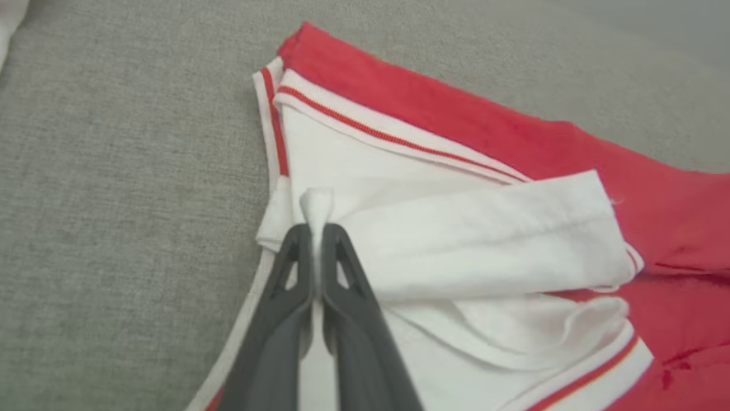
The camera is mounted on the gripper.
From where the picture was taken, the surface at (217, 33) is about 194 mm away.
Of the surface at (267, 181) and the surface at (694, 302), nearest the camera position is the surface at (267, 181).
The real-world distance between the surface at (217, 33) and the surface at (267, 181) is approximately 92 mm.
The surface at (125, 70) appears at a camera distance of 163 mm.
The distance separating the surface at (81, 185) and the surface at (269, 78) is roughly 85 mm.
The estimated depth of the surface at (499, 11) from the camera is 321 mm.
The distance from the surface at (125, 70) to the surface at (499, 11) is 276 mm.
In this image, the depth of the surface at (269, 78) is roughly 171 mm.
